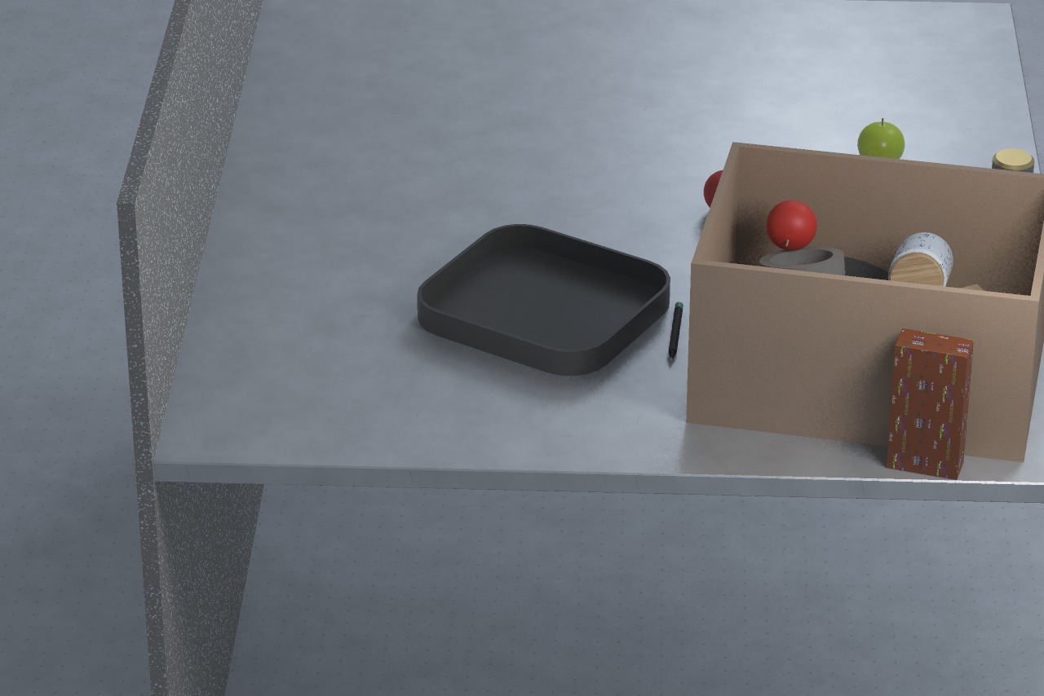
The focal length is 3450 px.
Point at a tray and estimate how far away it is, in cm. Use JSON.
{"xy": [544, 299], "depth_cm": 433.5}
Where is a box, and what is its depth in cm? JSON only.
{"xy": [929, 403], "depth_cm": 395.5}
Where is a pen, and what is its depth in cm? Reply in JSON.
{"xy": [675, 329], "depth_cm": 426.0}
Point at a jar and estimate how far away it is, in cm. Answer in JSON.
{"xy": [922, 261], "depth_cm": 401.7}
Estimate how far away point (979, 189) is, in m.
4.18
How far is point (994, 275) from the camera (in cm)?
424.1
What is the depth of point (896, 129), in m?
4.61
